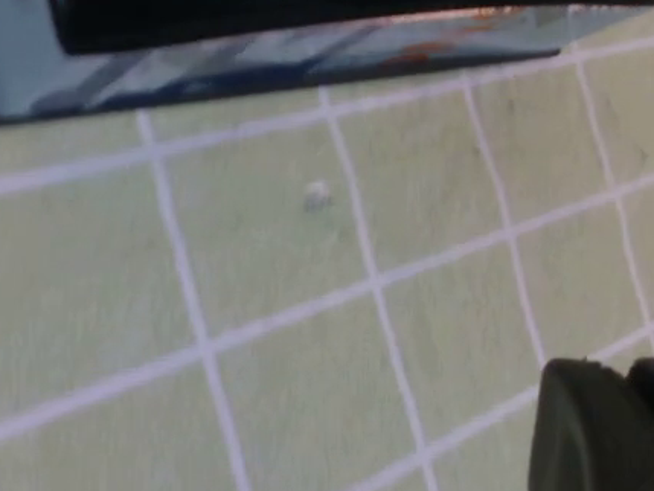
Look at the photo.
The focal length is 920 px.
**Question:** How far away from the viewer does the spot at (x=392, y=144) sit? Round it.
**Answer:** It's about 22 centimeters away.

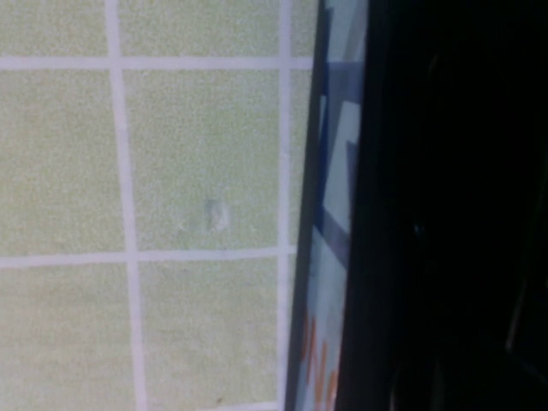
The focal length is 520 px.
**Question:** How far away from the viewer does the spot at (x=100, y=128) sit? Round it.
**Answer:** It's about 12 centimeters away.

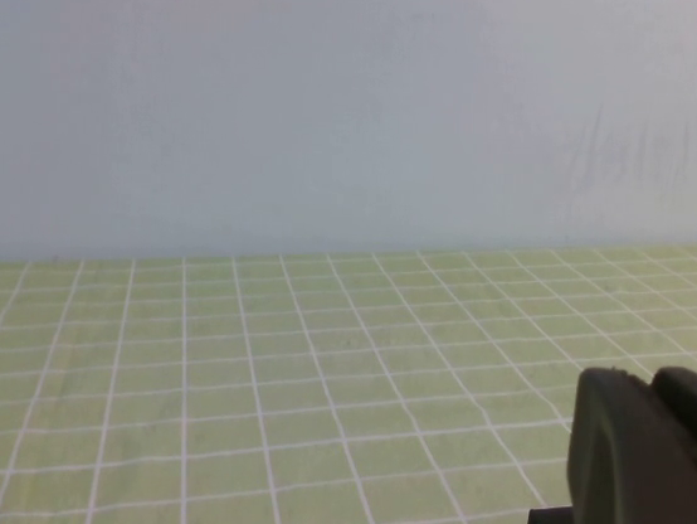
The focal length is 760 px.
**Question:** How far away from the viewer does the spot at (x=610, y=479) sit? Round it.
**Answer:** It's about 9 centimeters away.

